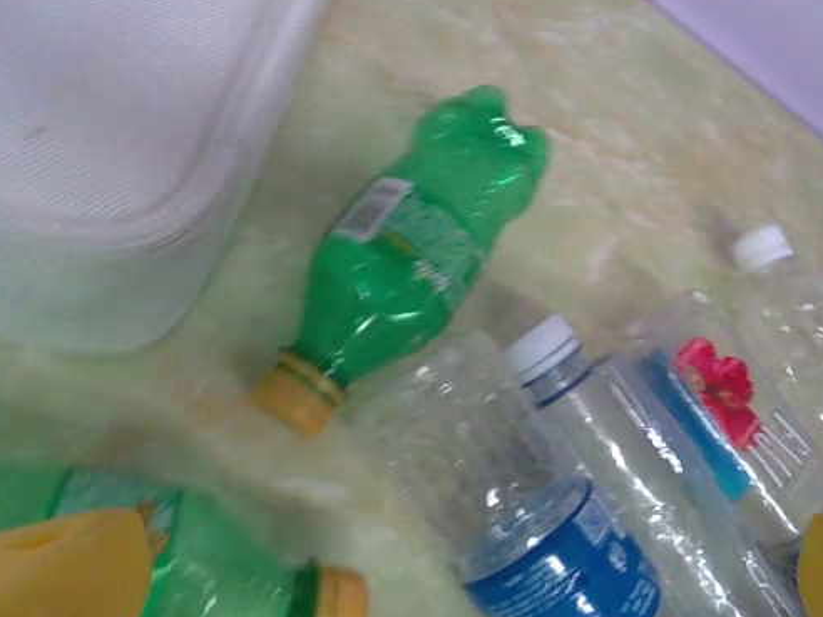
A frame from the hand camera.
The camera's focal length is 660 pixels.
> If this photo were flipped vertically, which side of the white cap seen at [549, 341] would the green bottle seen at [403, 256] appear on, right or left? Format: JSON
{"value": "left"}
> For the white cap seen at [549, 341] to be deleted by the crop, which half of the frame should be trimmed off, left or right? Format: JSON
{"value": "right"}
